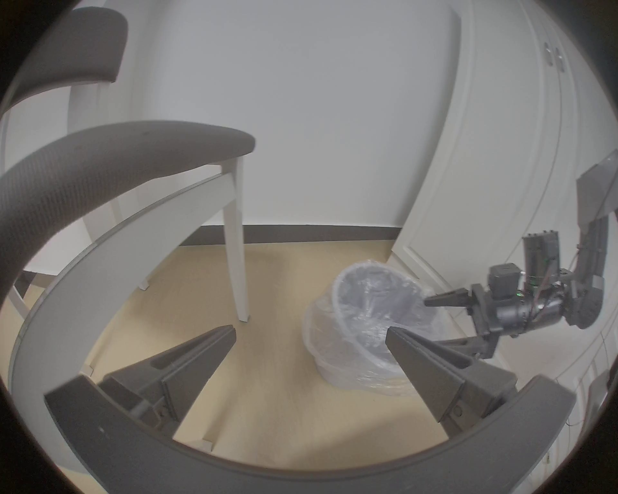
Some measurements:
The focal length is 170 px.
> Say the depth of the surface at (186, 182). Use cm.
48.2 centimetres
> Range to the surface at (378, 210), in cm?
83.3 centimetres
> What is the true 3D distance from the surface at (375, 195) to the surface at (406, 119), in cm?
39.0 centimetres
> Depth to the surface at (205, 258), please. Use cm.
58.5 centimetres
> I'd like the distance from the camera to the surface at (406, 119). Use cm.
56.1 centimetres
